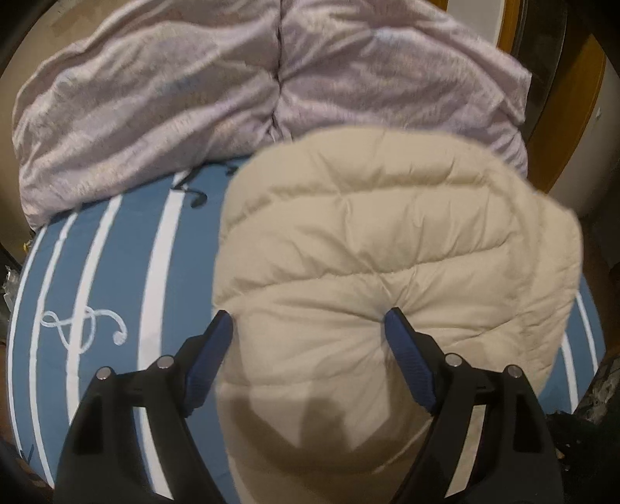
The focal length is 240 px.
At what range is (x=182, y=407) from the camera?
54mm

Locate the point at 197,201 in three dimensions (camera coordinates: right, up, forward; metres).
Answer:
(-0.154, 0.069, 0.296)

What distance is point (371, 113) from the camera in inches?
12.20

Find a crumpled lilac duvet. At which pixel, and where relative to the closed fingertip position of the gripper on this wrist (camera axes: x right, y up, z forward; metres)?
(194, 97), offset (-0.168, 0.261, 0.135)

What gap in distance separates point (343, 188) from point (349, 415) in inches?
4.35

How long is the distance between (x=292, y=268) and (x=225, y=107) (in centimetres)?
30.2

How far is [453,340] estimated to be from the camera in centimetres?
10.1

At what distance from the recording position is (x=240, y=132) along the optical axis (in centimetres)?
30.9

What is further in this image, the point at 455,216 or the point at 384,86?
the point at 384,86

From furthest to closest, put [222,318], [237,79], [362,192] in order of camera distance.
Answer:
[237,79]
[362,192]
[222,318]

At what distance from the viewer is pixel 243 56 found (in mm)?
247

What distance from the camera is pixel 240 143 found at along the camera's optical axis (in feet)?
1.045

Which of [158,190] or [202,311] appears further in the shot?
[158,190]

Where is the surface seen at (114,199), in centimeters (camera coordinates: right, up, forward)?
(-33.5, 9.0, 30.1)

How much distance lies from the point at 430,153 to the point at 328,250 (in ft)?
0.296

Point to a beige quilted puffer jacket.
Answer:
(388, 240)

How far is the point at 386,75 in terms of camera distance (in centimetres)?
26.2

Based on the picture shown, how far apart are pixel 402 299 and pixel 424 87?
0.340 m

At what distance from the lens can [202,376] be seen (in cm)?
7.2
